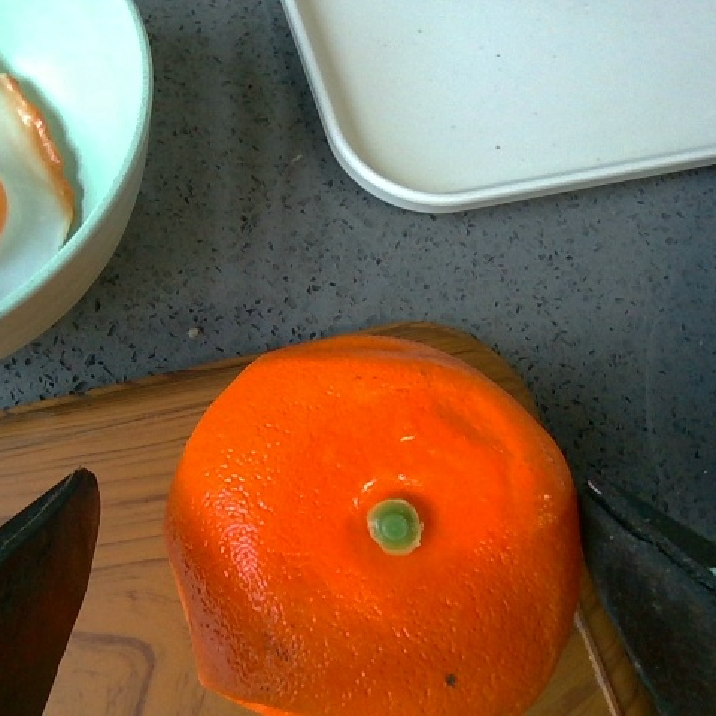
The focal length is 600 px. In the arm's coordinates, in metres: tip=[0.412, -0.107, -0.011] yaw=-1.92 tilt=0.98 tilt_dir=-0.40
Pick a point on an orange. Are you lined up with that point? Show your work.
Orange: pixel (372, 521)
Where the gripper would land, going straight down: (331, 492)
Error right in the image ≈ 0.003 m
Error up in the image ≈ -0.008 m
Image right, in the arm's axes = (cos(yaw), sin(yaw)) = (cos(-1.92), sin(-1.92)) = (-0.342, -0.940)
Image up, in the arm's axes = (-sin(yaw), cos(yaw)) = (0.940, -0.342)
Move = error right × image right + error up × image up = 0.003 × (-0.342, -0.940) + (-0.008) × (0.940, -0.342) = (-0.009, 0.000) m
New position = tip + move = (0.412, -0.107) + (-0.009, 0.000) = (0.403, -0.107) m
Distance to move = √((-0.009)² + 0.000²) = 0.009 m
Lined up (within 0.02 m)? 0.009 < 0.02, so yes
